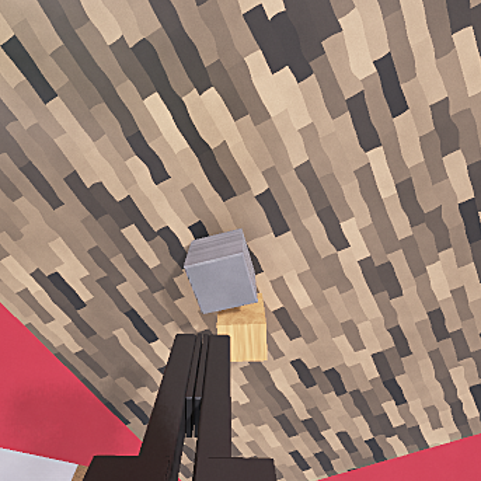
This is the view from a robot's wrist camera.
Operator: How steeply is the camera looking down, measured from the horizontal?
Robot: 63 deg
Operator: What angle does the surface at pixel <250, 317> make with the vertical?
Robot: 2 deg
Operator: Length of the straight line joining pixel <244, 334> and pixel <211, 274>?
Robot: 6 centimetres
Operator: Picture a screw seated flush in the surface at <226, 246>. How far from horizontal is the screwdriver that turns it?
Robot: 0 deg
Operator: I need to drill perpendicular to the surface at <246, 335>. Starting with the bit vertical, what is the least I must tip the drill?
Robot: 0 deg
